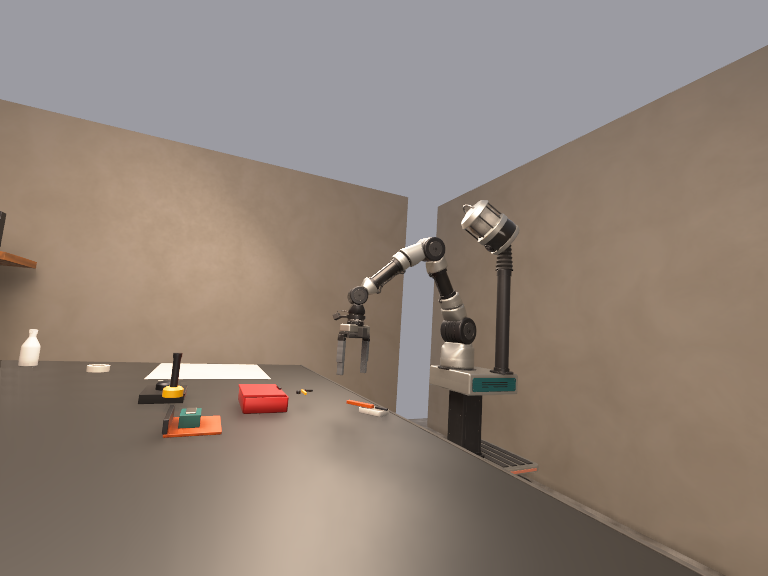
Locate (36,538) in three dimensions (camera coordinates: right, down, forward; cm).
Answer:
(-44.2, 31.9, 46.3)

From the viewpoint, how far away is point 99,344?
287.4cm

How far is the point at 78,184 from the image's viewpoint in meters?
2.89

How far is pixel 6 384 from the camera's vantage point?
4.436 ft

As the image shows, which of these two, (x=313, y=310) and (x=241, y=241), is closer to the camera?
(x=241, y=241)

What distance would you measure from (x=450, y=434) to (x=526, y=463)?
30.8 cm

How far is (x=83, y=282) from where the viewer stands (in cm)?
285.9

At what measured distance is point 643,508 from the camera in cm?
209.7

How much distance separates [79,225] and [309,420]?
2938 mm

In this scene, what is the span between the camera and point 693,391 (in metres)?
1.94

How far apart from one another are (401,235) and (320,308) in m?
1.25

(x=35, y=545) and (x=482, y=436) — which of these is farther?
(x=482, y=436)

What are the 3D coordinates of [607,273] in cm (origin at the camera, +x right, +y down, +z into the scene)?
(149.5, -9.7, 243.6)

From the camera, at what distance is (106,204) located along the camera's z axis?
2.96 metres

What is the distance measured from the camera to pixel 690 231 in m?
2.03

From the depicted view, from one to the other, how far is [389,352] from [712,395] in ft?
8.68

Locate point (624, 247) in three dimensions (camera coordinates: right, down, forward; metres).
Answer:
(1.553, -0.262, 2.352)

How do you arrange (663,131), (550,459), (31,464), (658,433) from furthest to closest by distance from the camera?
1. (550,459)
2. (663,131)
3. (658,433)
4. (31,464)

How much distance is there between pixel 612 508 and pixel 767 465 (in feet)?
2.87

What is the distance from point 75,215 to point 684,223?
4215 mm

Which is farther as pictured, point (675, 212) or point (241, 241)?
point (241, 241)

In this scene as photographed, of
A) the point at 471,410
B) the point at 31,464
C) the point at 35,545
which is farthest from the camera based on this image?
the point at 471,410

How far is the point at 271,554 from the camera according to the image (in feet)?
1.51
